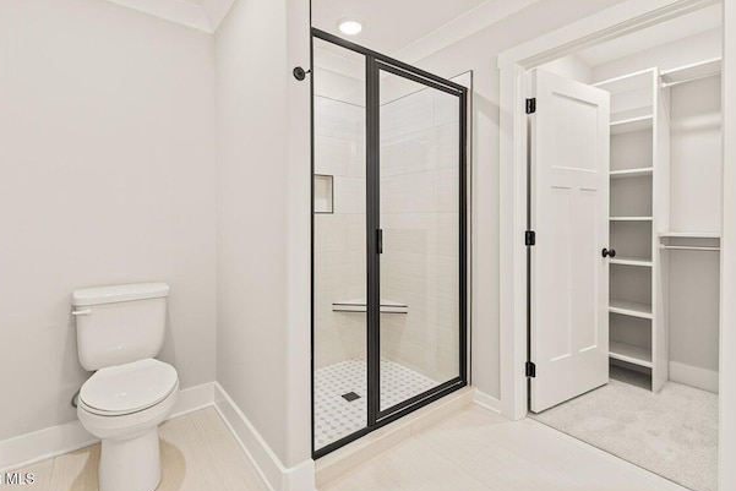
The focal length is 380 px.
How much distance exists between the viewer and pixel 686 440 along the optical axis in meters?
2.10

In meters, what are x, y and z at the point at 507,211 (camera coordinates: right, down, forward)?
(0.82, -0.20, 2.25)

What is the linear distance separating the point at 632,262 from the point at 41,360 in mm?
3759

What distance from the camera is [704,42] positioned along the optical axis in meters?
2.64

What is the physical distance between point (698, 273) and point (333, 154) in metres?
2.75

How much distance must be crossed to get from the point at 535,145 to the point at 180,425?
2.64 meters

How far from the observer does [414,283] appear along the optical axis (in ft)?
7.56

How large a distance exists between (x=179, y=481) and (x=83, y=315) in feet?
3.01

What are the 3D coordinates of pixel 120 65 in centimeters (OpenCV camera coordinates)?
(-135, -98, 204)

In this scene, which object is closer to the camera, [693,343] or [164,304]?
[164,304]

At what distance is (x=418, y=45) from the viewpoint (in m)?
2.71

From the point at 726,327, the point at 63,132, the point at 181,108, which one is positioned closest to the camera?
the point at 726,327

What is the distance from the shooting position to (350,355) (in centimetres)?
206

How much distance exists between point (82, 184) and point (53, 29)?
770mm

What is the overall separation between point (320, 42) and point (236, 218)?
3.25ft

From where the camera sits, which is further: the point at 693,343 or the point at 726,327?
the point at 693,343

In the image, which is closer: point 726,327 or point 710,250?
point 726,327

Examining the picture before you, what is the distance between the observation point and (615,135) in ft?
10.4

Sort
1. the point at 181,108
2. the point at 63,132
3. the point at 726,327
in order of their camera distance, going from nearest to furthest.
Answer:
the point at 726,327 → the point at 63,132 → the point at 181,108

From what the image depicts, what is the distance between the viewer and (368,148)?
6.51 feet

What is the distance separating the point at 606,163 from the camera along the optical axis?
2.71m

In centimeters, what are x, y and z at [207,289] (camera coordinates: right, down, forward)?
(-101, 28, 240)

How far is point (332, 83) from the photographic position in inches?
76.0
